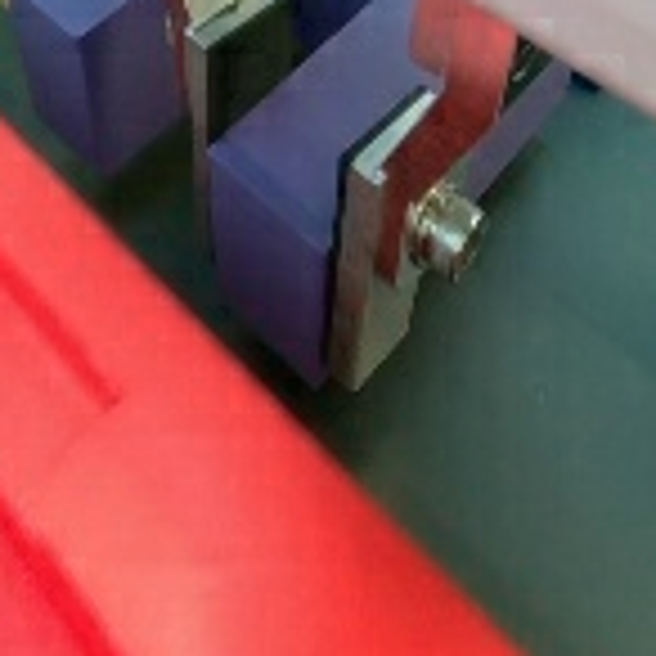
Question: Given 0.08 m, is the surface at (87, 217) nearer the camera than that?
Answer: Nope

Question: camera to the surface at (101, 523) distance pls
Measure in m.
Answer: 0.08 m

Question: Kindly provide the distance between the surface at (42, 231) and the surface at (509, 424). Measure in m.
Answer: 0.10 m

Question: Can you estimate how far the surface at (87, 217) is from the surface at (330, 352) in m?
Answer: 0.06 m

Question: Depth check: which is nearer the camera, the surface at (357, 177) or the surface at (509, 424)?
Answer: The surface at (357, 177)

